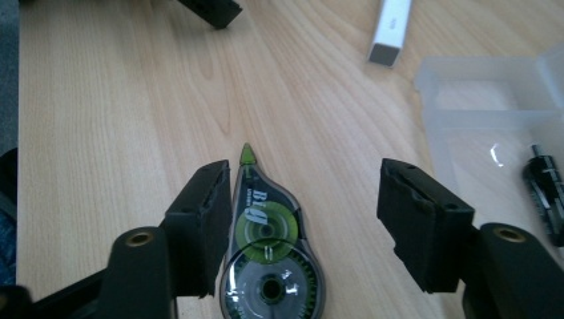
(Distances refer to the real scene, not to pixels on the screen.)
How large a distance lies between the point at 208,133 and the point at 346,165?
3.46 inches

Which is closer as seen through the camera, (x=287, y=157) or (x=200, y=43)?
(x=287, y=157)

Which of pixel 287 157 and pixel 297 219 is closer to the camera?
pixel 297 219

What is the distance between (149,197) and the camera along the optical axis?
0.539 feet

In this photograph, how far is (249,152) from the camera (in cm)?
16.4

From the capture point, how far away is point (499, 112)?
0.171m

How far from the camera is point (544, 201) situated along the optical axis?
0.514 feet

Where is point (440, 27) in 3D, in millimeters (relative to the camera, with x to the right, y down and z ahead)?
(124, -103, 224)

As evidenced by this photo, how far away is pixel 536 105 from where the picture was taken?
0.189 m

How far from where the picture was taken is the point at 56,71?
204mm

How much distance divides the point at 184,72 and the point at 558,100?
24.9 centimetres

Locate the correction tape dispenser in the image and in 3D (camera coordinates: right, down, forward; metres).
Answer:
(266,247), at (-0.007, 0.043, 0.139)

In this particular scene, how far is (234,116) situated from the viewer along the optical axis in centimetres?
18.8

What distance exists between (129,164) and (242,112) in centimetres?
7.6

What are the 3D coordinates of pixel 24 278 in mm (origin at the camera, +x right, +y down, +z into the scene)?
(-130, 61, 146)

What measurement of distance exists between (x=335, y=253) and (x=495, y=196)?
100 mm

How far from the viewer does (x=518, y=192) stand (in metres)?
0.166

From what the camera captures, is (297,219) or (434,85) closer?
(297,219)
